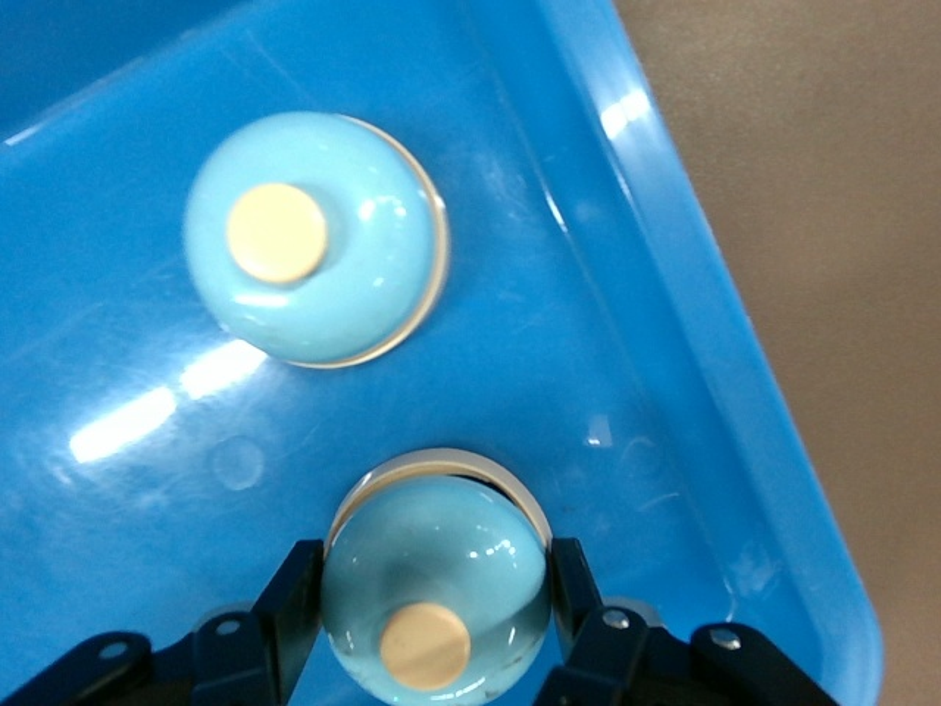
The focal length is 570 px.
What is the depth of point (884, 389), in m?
0.157
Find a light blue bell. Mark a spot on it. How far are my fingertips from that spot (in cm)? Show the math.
Where the fingertips would meet: at (436, 562), depth ≈ 16.4 cm
Light blue bell: at (434, 583), depth ≈ 12.2 cm
Forward = object depth - fingertip depth = 12.2 - 16.4 = -4.2 cm
Right of the fingertips ≈ 0.2 cm
Down from the fingertips ≈ -1.1 cm
Straight-line distance = √(forward² + right² + down²) = √((-4.2)² + 0.2² + (-1.1)²) = 4.3 cm
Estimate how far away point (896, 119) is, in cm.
14.9
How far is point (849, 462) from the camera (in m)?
0.160
